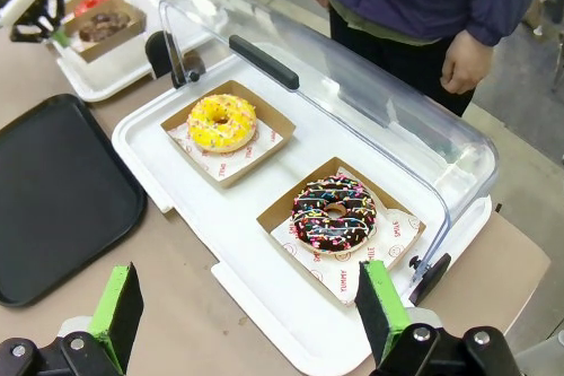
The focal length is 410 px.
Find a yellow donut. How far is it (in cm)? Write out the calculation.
Location: (222, 120)
Endpoints: (187, 123), (255, 123)
Size in the image = 255 − 187 = 68 px
Real size ≈ 9.2 cm
Depth = focal length × real size / size in the image = 410 × 9.2 / 68 = 55.5 cm
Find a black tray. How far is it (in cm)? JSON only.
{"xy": [52, 197], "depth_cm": 52.7}
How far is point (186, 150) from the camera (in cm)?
54.7
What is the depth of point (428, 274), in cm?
36.3
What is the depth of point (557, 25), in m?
1.980
